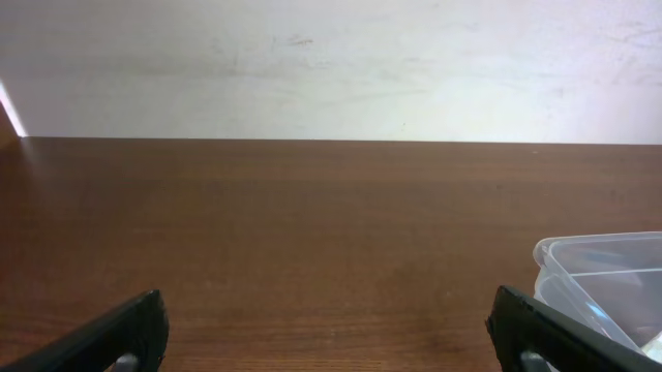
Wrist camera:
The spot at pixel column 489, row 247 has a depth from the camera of 37.6 cm.
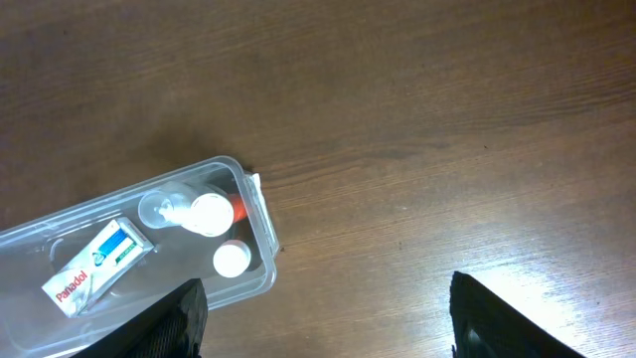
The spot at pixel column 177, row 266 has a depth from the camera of 40.2 cm.
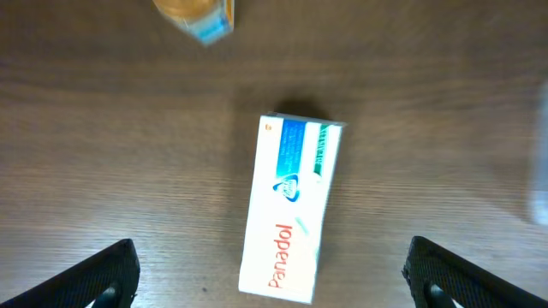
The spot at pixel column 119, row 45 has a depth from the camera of 19.8 cm.
